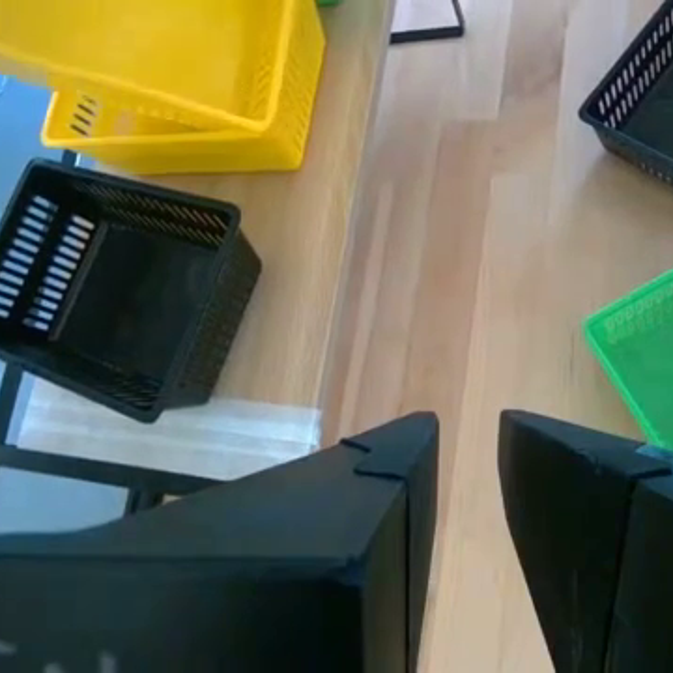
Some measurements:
To line up with the yellow basket @ (242, 49), the gripper should sidestep left.
Vertical direction in the photo, the yellow basket @ (242, 49) to the black basket @ (113, 286): down.
Horizontally, the black basket @ (113, 286) falls on this side of the gripper in the photo: left
